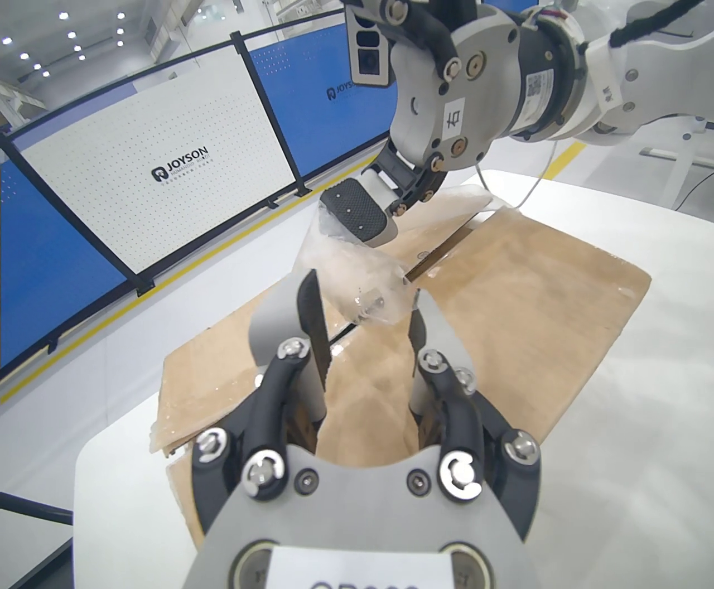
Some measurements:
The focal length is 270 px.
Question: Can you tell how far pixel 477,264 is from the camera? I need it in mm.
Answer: 209 mm.

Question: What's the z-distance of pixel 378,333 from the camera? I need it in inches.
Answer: 7.2 in.

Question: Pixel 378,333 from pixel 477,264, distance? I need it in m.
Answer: 0.097 m.

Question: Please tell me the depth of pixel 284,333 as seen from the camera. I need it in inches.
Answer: 3.9 in.

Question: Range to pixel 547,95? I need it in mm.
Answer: 135 mm.

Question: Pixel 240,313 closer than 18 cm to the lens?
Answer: No.

